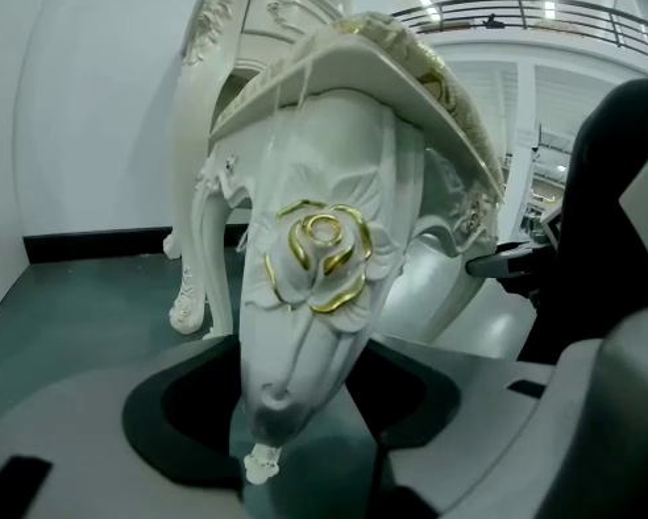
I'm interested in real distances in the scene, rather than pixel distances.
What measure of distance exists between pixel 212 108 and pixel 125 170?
474 millimetres

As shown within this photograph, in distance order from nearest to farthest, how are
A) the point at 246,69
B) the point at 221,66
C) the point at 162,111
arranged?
the point at 221,66 → the point at 246,69 → the point at 162,111

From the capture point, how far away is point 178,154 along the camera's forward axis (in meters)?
0.229

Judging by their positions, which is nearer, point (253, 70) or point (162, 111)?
point (253, 70)

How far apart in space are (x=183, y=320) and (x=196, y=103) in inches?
15.08

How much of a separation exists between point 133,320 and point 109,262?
1.056 ft

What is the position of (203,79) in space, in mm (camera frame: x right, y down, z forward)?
(-174, -275, 197)

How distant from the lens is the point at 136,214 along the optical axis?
1.543 feet

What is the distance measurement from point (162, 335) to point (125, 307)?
0.146 meters

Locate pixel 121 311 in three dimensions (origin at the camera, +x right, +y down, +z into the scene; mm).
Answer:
(-464, 137, 320)

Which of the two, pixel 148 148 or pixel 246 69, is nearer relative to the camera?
pixel 246 69

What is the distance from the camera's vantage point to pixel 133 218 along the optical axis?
1.538ft

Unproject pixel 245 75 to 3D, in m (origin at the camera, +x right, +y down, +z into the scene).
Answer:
(-0.126, -0.324, 0.247)

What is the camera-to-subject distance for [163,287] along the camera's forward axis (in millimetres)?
440

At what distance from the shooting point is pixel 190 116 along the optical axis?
211 mm

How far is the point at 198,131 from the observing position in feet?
0.735

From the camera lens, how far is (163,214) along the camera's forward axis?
1.760ft

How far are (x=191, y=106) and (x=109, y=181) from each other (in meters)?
0.484

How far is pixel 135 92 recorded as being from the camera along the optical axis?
30.4 centimetres

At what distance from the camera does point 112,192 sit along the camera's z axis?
0.388 metres

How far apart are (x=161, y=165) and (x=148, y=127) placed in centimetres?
13.2

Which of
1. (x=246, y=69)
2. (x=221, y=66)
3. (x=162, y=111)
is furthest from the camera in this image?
(x=162, y=111)
